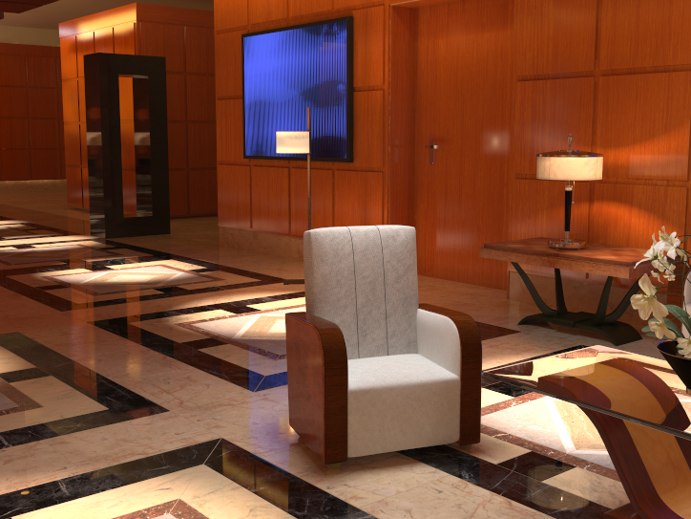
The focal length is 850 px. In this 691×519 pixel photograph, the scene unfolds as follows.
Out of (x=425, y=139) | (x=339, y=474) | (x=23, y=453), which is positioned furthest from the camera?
(x=425, y=139)

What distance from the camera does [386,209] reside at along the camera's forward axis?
837 cm

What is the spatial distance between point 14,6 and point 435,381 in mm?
11091

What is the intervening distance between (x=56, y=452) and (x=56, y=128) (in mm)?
20379

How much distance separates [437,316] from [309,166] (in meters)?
4.24

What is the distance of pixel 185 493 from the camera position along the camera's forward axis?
3328mm

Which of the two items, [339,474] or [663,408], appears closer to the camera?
[663,408]

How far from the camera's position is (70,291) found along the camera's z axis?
7658 mm

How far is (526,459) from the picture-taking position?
367 cm

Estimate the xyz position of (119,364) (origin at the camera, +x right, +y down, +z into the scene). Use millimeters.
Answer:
(-1384, 644, 5215)

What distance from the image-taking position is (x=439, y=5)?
8.04 meters

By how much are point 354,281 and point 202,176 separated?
1114cm

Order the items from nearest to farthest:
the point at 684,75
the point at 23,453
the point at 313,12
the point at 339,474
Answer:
the point at 339,474
the point at 23,453
the point at 684,75
the point at 313,12

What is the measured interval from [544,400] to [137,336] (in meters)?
2.90

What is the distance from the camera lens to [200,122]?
14.5m

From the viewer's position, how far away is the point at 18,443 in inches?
153

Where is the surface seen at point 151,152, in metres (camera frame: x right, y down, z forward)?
(-2.73, -1.50, 11.90)

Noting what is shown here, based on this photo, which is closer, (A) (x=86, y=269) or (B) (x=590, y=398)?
(B) (x=590, y=398)

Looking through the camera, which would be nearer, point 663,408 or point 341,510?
point 663,408

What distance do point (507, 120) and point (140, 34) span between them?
8.12m

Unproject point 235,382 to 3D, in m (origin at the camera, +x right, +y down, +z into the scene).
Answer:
(-0.63, 0.70, 4.82)

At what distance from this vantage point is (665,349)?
3.04m

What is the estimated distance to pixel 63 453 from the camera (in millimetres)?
3755
